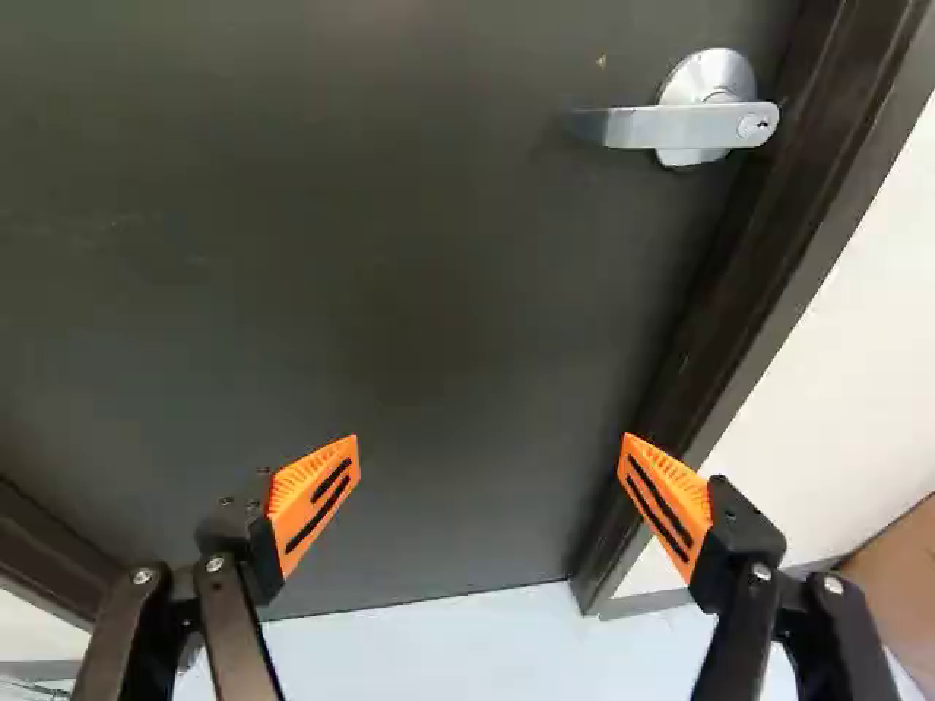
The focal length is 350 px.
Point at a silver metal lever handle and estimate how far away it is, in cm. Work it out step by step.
Position in the image: (709, 124)
Opposite edges: (567, 125), (776, 125)
Apparent span = 776 − 567 = 209 px
Real span ≈ 14.3 cm
Depth = focal length × real span / apparent span = 350 × 14.3 / 209 = 23.9 cm
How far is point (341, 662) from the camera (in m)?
0.789
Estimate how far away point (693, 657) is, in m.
0.799
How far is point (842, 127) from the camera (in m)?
0.242
